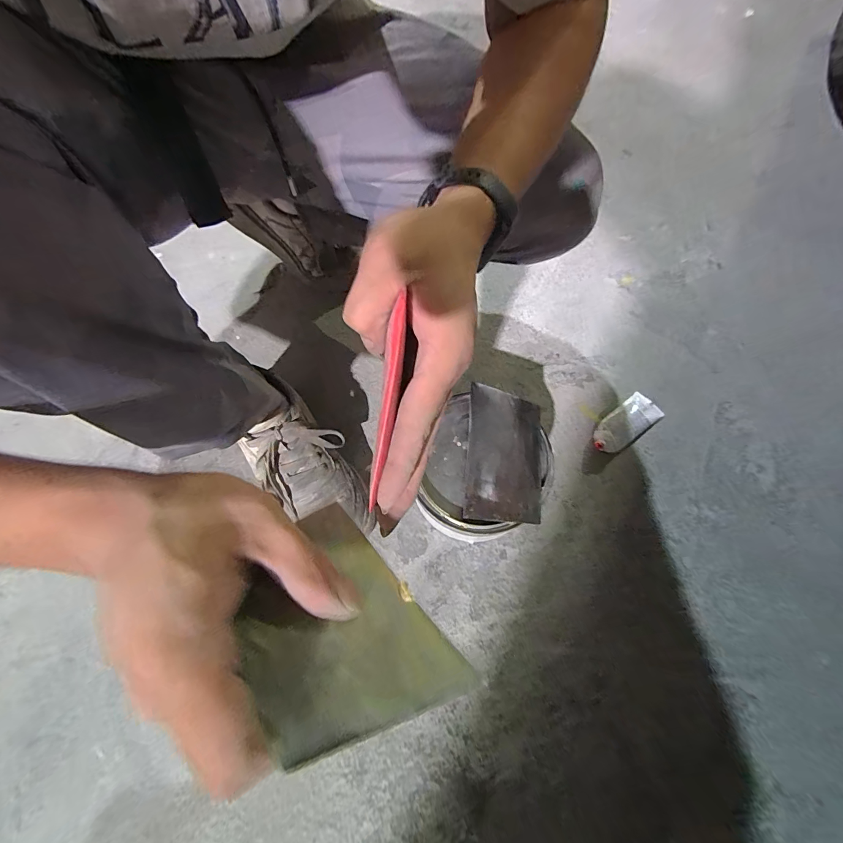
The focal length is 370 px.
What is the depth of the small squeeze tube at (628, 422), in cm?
49.0
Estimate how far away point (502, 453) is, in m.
0.382
